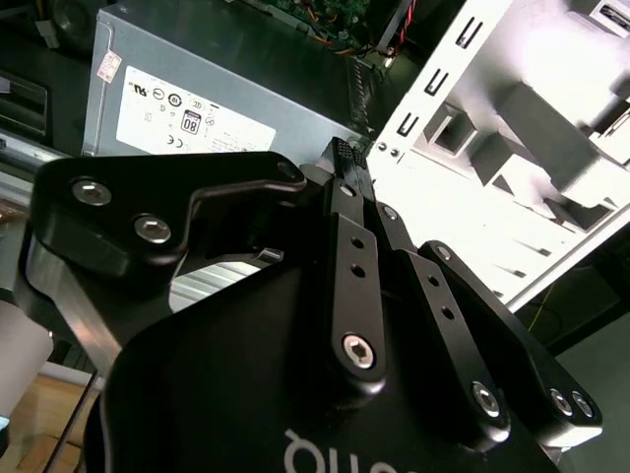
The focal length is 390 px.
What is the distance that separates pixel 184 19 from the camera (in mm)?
211

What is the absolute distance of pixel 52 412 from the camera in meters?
1.02

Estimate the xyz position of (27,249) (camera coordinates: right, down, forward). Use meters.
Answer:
(-0.059, 0.003, 0.079)

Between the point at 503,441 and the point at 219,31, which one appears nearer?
the point at 503,441

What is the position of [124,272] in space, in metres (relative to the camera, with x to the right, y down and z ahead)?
(-0.034, 0.007, 0.071)

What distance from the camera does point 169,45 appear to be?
180 millimetres

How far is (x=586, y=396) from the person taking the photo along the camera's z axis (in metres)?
0.10

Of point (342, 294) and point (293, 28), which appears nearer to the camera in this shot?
point (342, 294)

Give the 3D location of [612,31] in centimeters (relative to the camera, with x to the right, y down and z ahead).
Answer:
(21.9, -14.9, 28.2)

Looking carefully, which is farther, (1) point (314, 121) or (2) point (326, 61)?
(2) point (326, 61)

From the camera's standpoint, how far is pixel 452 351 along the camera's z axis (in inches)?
3.16

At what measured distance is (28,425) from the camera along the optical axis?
1065 mm

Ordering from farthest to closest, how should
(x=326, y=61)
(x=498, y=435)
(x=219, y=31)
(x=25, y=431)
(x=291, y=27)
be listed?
(x=25, y=431) → (x=291, y=27) → (x=326, y=61) → (x=219, y=31) → (x=498, y=435)

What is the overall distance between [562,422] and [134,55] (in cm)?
21.2

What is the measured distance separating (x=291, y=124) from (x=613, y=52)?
290 mm

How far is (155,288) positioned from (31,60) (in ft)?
1.06

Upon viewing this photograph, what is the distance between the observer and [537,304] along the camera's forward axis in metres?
1.65

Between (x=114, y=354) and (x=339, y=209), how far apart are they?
0.07 m

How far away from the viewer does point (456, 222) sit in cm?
43.0

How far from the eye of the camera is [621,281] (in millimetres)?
1367

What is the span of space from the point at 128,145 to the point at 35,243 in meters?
0.15

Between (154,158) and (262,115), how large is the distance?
0.12 metres

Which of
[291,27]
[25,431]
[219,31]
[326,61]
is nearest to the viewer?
[219,31]
